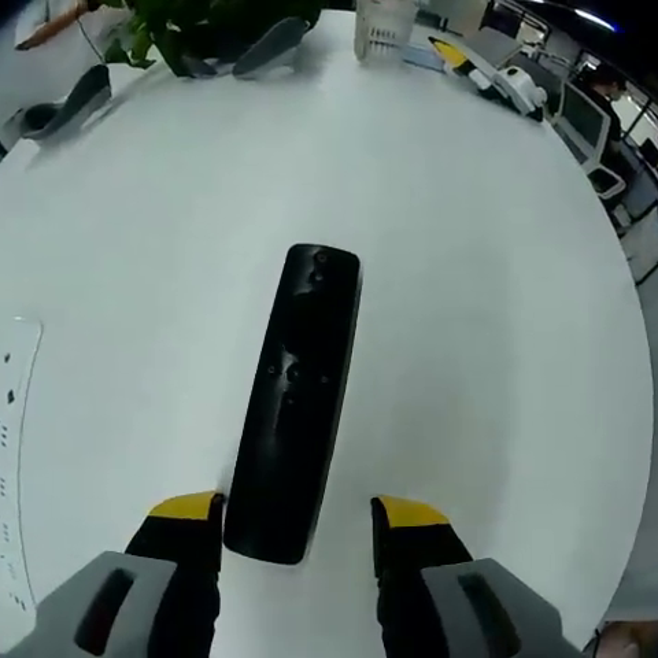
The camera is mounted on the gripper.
### Where along the depth axis is the white table at [492, 315], counting from the camera? Use metres.
0.143

### Test: the remote at [296, 396] width greater than 0.016 meters?
Yes

